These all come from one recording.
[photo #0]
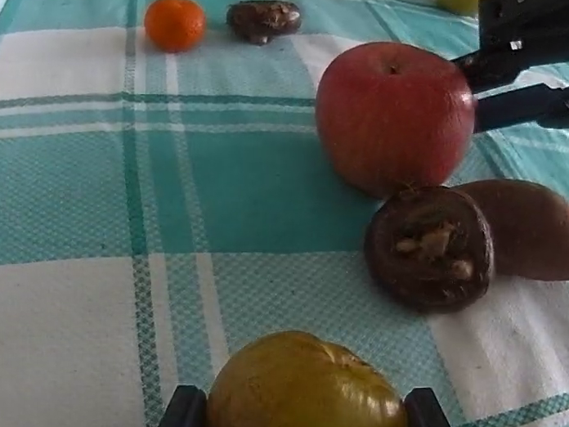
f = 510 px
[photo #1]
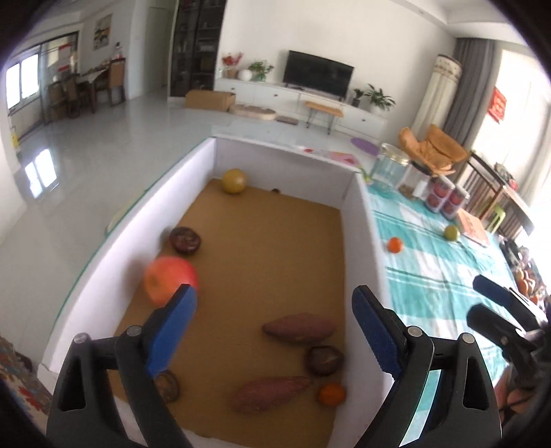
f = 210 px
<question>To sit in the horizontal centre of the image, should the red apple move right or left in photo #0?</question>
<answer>left</answer>
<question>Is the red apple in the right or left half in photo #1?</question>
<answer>left</answer>
